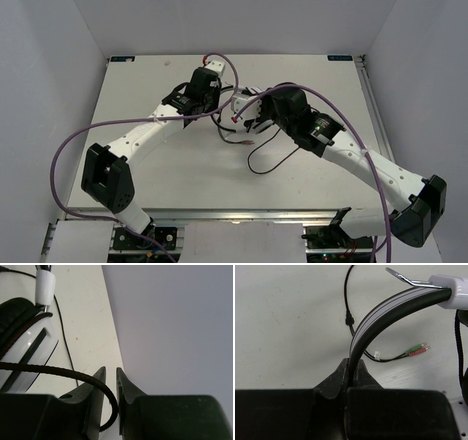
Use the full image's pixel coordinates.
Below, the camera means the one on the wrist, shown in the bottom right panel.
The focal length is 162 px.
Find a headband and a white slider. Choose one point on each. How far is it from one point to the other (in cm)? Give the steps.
Headband: pixel (383, 310), depth ≈ 10.5 cm
White slider: pixel (466, 289), depth ≈ 8.9 cm
Gap in the image plane ≈ 4.4 cm
Depth gap = 10.5 - 8.9 = 1.6 cm
Distance = √(gap in the image plane² + depth gap²) = √(4.4² + 1.6²) = 4.7 cm
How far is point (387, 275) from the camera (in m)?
0.309
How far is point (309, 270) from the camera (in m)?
0.306
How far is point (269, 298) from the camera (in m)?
0.307
